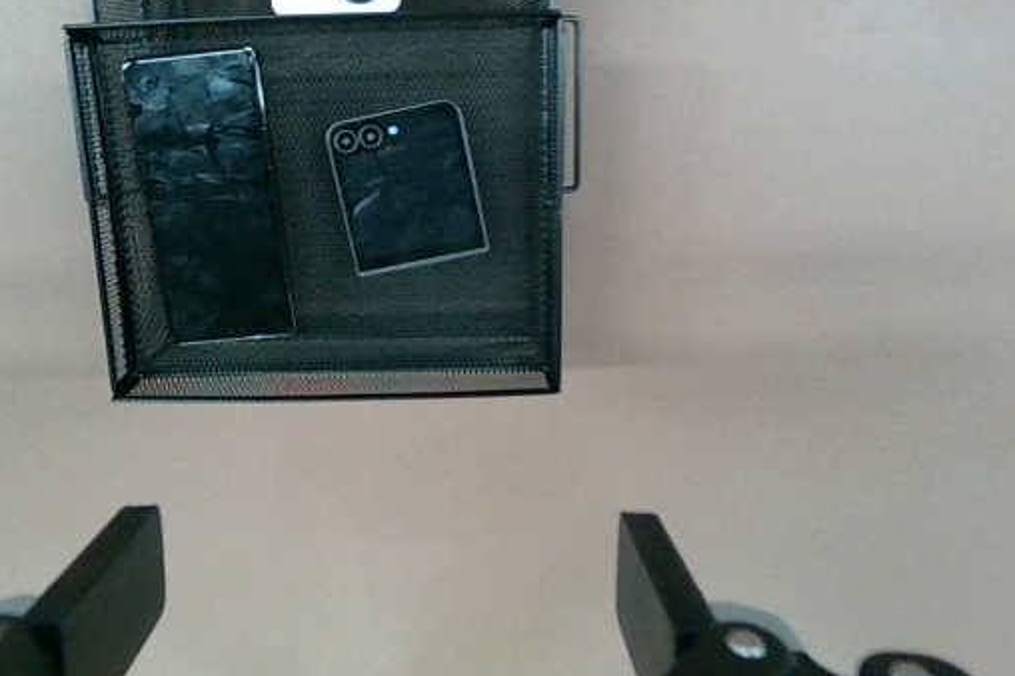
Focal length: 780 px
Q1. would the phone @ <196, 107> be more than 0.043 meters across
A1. yes

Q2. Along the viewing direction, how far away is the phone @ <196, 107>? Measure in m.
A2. The depth is 0.423 meters.

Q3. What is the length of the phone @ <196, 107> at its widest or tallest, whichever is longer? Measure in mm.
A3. 169 millimeters, roughly.

